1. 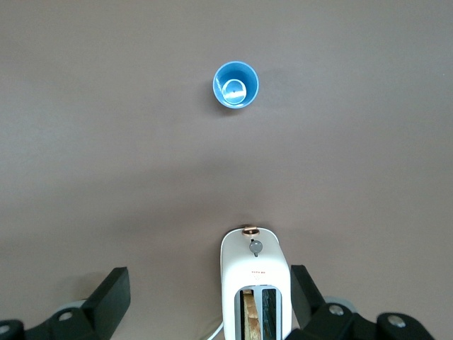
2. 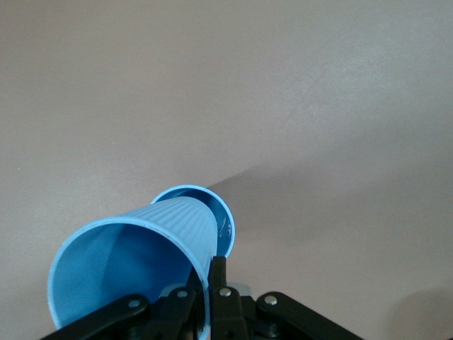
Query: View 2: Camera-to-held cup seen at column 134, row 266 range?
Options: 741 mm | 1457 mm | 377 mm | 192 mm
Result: 192 mm
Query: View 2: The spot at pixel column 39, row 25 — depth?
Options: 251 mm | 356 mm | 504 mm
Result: 356 mm
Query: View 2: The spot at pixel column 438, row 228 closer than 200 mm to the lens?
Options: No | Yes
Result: No
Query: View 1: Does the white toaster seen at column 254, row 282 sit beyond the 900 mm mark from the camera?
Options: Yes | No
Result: No
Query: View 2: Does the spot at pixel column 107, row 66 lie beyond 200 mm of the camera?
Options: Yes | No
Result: Yes
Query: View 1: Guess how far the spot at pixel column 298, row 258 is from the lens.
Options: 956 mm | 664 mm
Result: 664 mm
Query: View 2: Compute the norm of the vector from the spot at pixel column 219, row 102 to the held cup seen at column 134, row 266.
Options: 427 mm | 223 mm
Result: 223 mm
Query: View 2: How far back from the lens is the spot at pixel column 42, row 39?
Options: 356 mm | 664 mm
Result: 356 mm
